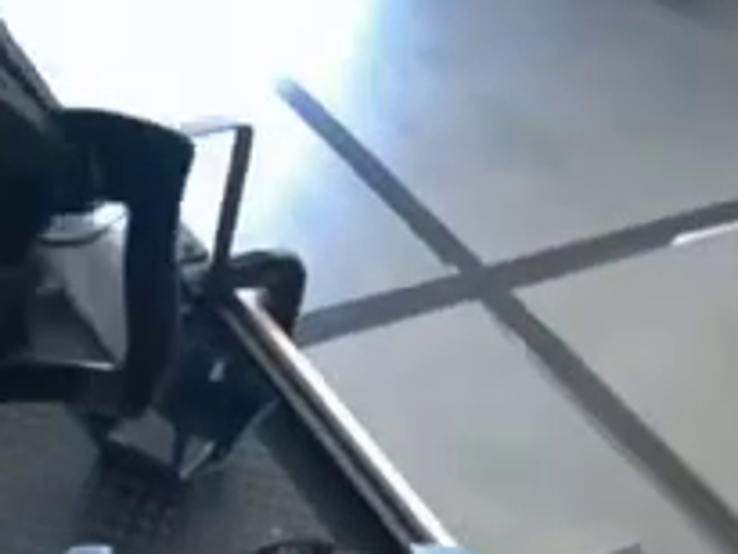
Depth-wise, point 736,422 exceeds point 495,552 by 39 centimeters.
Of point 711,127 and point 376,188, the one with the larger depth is point 711,127.
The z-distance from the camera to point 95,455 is 62 centimeters.
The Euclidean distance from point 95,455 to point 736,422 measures 174 centimeters.
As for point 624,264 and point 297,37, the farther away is point 297,37.
